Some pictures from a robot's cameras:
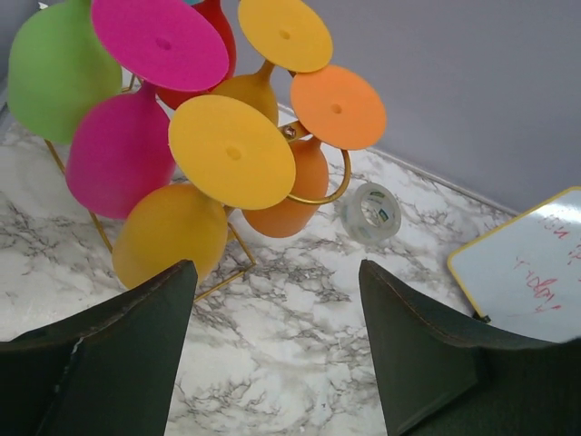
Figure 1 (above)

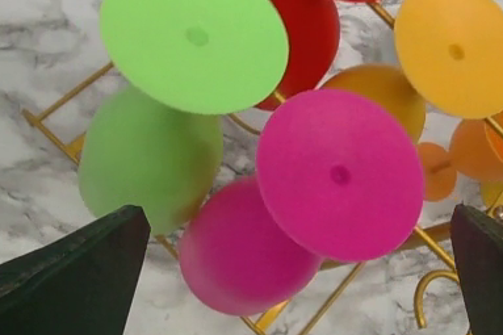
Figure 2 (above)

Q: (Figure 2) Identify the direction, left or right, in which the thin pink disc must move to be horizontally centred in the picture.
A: left
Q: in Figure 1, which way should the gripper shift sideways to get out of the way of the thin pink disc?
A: right
